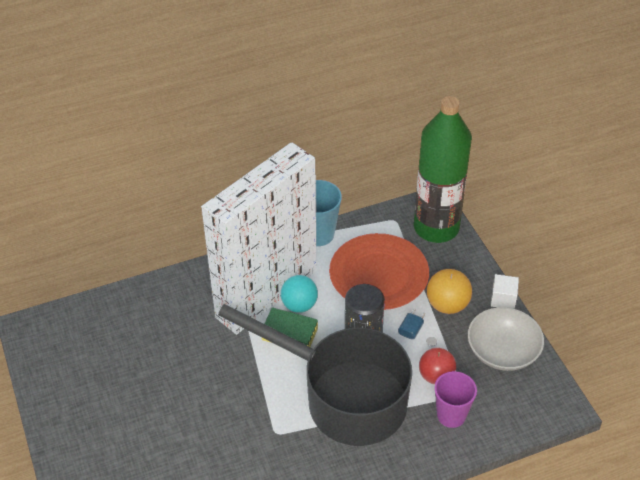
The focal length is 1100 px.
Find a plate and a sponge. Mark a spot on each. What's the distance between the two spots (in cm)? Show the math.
Plate: pixel (381, 267), depth ≈ 201.8 cm
Sponge: pixel (293, 325), depth ≈ 190.1 cm
Gap in the image plane ≈ 18.6 cm
Depth gap = 201.8 − 190.1 = 11.7 cm
Distance = √(gap in the image plane² + depth gap²) = √(18.6² + 11.7²) = 22.0 cm
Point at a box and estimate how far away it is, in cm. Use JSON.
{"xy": [262, 233], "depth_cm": 180.5}
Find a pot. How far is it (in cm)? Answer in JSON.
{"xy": [347, 379], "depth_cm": 185.5}
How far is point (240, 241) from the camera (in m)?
1.767
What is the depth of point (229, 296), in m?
1.851
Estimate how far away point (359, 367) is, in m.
1.871
